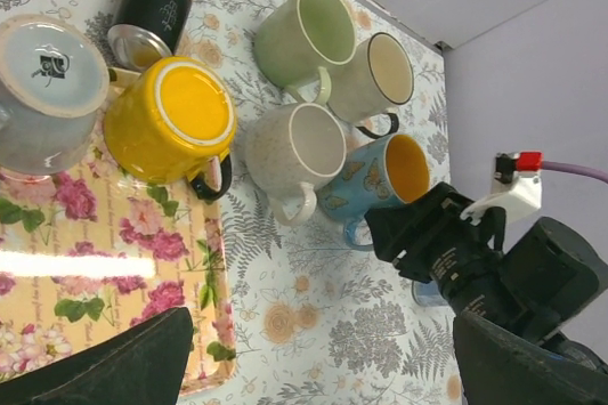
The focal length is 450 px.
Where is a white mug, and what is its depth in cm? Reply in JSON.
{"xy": [373, 84], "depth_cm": 52.7}
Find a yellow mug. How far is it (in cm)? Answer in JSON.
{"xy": [172, 122], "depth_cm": 34.3}
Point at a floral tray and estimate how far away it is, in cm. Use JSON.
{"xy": [81, 251], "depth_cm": 36.8}
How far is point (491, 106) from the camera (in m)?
0.772
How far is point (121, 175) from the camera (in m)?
0.396
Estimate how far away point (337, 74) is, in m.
0.556
